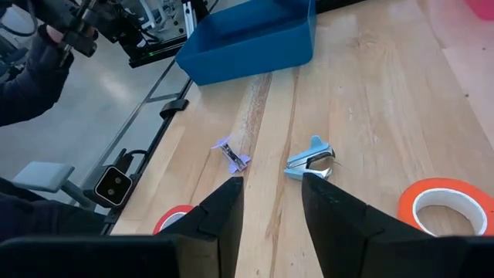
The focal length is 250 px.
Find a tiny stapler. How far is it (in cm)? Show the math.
Pixel: (321, 150)
Endpoints: (296, 179), (330, 146)
Size in pixels = sqrt((330 - 296)^2 + (179 - 146)^2) = 47 px
Real size ≈ 4.8 cm
Distance = focal length * real size / size in pixels = 250 * 4.8 / 47 = 25.5 cm
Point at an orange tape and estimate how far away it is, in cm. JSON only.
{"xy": [446, 192], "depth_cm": 19.0}
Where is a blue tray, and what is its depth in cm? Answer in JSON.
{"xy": [255, 49], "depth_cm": 40.8}
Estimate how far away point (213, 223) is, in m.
0.063
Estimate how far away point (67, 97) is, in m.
3.410
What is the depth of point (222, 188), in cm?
8.8
